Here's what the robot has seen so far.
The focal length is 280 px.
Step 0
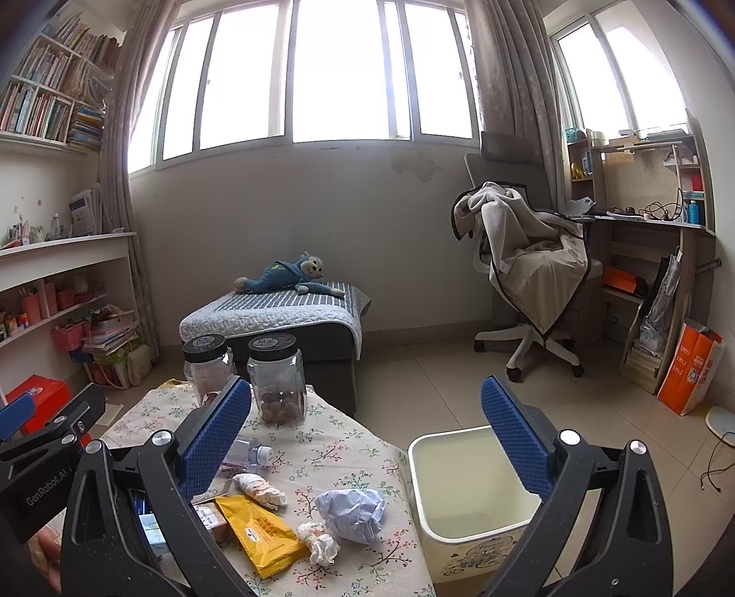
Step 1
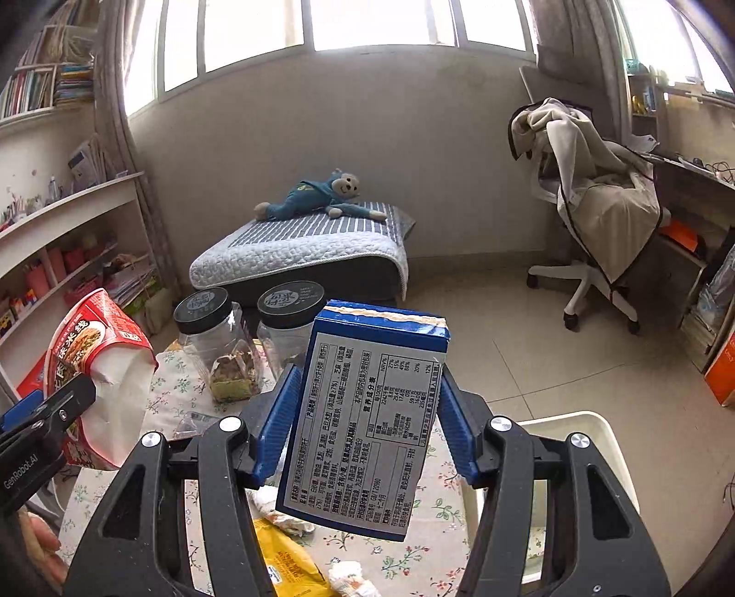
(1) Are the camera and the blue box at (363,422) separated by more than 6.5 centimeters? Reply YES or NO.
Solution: YES.
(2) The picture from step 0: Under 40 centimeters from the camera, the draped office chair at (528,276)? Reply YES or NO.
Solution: NO.
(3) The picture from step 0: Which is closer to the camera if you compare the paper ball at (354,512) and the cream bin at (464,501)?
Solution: The paper ball.
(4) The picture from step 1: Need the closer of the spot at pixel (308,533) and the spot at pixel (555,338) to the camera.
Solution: The spot at pixel (308,533).
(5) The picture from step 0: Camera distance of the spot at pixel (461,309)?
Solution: 149.4 centimeters.
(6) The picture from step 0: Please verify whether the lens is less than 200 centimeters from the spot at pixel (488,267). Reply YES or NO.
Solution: YES.
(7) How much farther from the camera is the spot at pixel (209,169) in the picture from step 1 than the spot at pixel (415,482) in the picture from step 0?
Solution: 67.3 centimeters.
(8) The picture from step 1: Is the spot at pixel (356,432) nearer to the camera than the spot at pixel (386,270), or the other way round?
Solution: The spot at pixel (356,432).
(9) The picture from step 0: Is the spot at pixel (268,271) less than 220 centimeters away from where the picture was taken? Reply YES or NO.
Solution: YES.
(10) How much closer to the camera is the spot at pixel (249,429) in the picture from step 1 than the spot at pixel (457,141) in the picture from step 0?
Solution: 120.4 centimeters.
